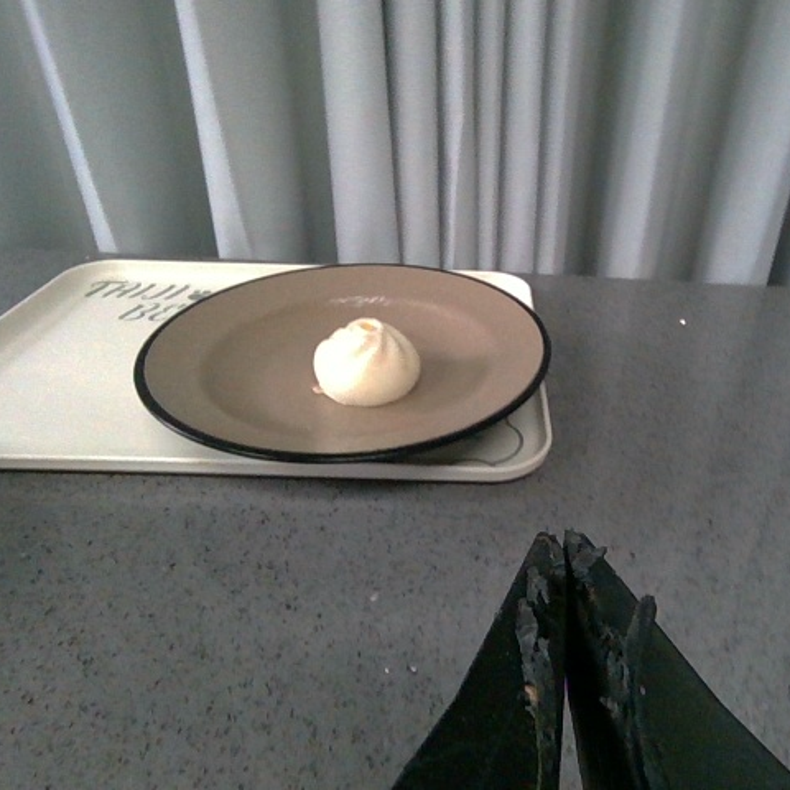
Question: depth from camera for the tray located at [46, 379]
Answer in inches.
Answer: about 16.9 in

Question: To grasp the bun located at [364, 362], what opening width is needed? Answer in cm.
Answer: about 5.5 cm

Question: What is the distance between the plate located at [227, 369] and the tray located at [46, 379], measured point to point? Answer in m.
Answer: about 0.150 m

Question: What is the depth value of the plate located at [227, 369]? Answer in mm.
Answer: about 380 mm

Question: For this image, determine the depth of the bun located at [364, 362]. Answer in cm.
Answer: about 35.3 cm

